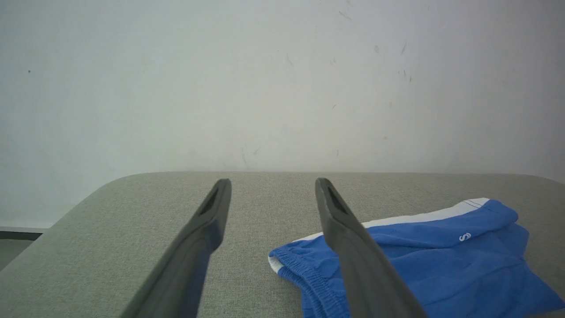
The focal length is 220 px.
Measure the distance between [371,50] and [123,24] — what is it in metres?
0.567

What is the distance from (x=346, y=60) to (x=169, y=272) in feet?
1.794

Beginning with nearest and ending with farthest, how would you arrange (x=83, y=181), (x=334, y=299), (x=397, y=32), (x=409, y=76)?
(x=334, y=299)
(x=397, y=32)
(x=409, y=76)
(x=83, y=181)

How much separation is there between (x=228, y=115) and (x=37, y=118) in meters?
0.530

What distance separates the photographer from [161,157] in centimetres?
61.7

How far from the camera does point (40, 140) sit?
59.6 cm

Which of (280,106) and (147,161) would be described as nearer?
(280,106)

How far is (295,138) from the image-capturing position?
594mm

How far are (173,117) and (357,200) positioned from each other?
1.600 ft

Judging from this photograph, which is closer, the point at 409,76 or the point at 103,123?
the point at 409,76

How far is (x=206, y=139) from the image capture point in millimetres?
595

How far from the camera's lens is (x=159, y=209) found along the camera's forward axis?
1.148 feet

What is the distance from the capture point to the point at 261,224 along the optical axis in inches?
12.14

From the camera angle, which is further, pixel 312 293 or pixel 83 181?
pixel 83 181

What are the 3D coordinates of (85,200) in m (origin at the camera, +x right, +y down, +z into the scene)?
(-0.362, 0.089, 0.395)

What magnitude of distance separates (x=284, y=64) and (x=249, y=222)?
1.221ft

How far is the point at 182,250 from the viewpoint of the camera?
2.67 inches

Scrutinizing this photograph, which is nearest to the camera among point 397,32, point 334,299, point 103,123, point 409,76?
point 334,299

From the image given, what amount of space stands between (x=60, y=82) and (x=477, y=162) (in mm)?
1164

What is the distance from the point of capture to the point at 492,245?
9.50 inches

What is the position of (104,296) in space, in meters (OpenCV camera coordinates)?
(-0.184, 0.150, 0.219)

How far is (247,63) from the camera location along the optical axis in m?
0.514

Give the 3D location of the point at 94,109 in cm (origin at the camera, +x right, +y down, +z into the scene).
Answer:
(-48.7, -11.3, 55.9)
